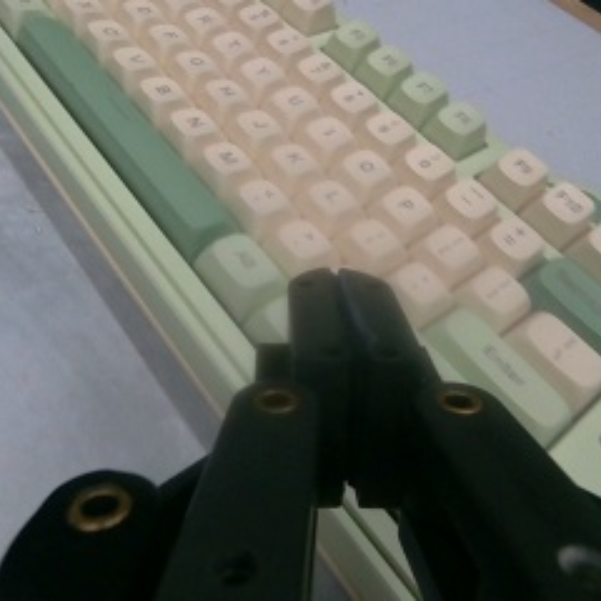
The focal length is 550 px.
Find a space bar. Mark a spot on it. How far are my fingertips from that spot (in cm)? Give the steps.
Where the fingertips would meet: pixel (332, 332), depth ≈ 11.2 cm
Space bar: pixel (189, 214), depth ≈ 15.1 cm
Forward = object depth - fingertip depth = 15.1 - 11.2 = 3.9 cm
Right of the fingertips ≈ -3.7 cm
Down from the fingertips ≈ -3.0 cm
Total distance = sqrt(forward^2 + right^2 + down^2) = sqrt(3.9^2 + (-3.7)^2 + (-3.0)^2) = 6.2 cm
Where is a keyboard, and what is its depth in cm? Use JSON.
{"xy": [261, 154], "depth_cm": 17.4}
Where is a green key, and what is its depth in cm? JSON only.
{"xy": [569, 294], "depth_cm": 15.5}
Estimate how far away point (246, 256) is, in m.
0.145
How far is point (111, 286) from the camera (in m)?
0.165
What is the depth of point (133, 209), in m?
0.157
